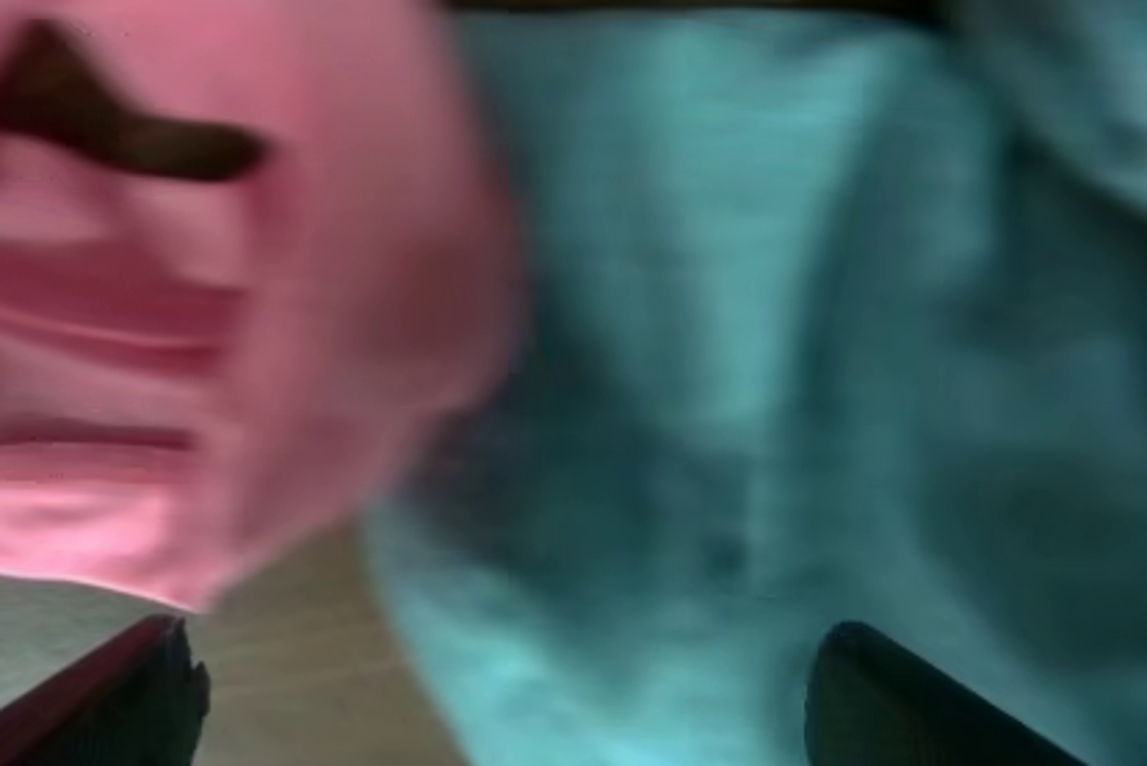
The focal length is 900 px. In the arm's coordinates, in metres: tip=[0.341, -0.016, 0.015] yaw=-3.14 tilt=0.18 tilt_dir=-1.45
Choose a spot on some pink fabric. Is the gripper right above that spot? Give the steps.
Pink fabric: pixel (15, 363)
Spot straight below the gripper: (502, 586)
Offset right in the picture ≈ -0.059 m
Offset up in the picture ≈ 0.028 m
Picture right, in the arm's axes = (cos(yaw), sin(yaw)) = (cos(-3.14), sin(-3.14)) = (-1.000, -0.002)
Picture up, in the arm's axes = (-sin(yaw), cos(yaw)) = (0.002, -1.000)
Move = offset right × picture right + offset up × picture up = -0.059 × (-1.000, -0.002) + 0.028 × (0.002, -1.000) = (0.059, -0.028) m
Target = tip + move = (0.341, -0.016) + (0.059, -0.028) = (0.400, -0.044) m
Length of the move = √(0.059² + (-0.028)²) = 0.065 m
Lined up (within 0.02 m)? 0.065 ≥ 0.02, so no
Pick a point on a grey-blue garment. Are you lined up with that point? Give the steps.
Grey-blue garment: pixel (946, 391)
Spot straight below the gripper: (502, 586)
Offset right in the picture ≈ 0.048 m
Offset up in the picture ≈ 0.028 m
Picture right, in the arm's axes = (cos(yaw), sin(yaw)) = (cos(-3.14), sin(-3.14)) = (-1.000, -0.002)
Picture up, in the arm's axes = (-sin(yaw), cos(yaw)) = (0.002, -1.000)
Move = offset right × picture right + offset up × picture up = 0.048 × (-1.000, -0.002) + 0.028 × (0.002, -1.000) = (-0.048, -0.028) m
Target = tip + move = (0.341, -0.016) + (-0.048, -0.028) = (0.293, -0.044) m
Length of the move = √((-0.048)² + (-0.028)²) = 0.056 m
Lined up (within 0.02 m)? 0.056 ≥ 0.02, so no
